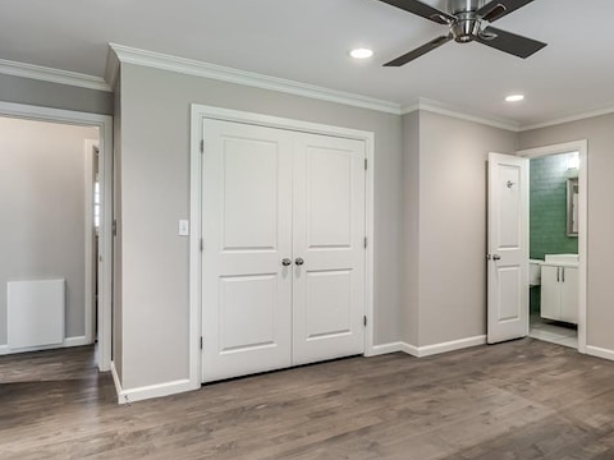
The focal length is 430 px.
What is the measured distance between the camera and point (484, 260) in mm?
4426

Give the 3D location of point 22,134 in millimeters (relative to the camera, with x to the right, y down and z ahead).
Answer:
(-2805, -945, 4489)

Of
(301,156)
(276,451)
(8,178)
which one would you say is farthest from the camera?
(8,178)

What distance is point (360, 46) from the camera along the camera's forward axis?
111 inches

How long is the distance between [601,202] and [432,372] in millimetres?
2340

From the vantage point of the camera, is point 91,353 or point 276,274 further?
point 91,353

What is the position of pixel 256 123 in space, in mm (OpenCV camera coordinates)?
(-397, -859, 3496)

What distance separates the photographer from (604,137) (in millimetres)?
3924

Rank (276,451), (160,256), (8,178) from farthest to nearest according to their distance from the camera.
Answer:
(8,178) → (160,256) → (276,451)

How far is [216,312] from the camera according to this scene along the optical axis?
337cm

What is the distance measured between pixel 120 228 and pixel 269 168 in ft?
3.93

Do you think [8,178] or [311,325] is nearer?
[311,325]

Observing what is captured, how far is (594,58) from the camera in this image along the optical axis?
286 centimetres

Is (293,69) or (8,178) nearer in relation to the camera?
(293,69)

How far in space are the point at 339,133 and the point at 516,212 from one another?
2.23m

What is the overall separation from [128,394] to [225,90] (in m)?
2.31

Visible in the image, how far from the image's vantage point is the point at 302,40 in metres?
2.75

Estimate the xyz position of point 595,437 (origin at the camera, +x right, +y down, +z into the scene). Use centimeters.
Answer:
(168, 121, 237)

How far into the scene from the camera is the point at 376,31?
2.59m

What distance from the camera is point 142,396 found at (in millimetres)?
3071

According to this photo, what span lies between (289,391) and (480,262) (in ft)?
8.05

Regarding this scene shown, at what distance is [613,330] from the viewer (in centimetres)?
384

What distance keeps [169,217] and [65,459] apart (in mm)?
1557
